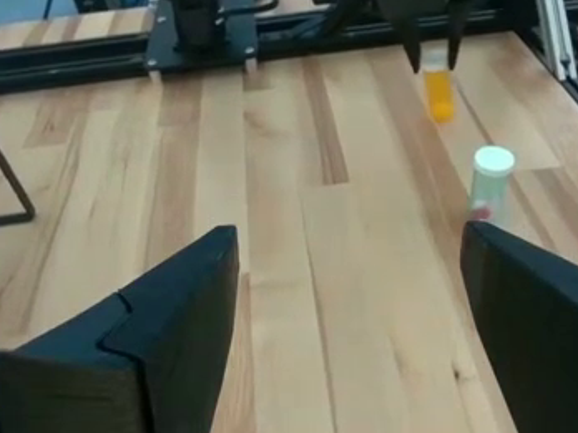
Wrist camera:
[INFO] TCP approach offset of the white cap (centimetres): 25.6
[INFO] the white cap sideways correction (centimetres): right: 12.6
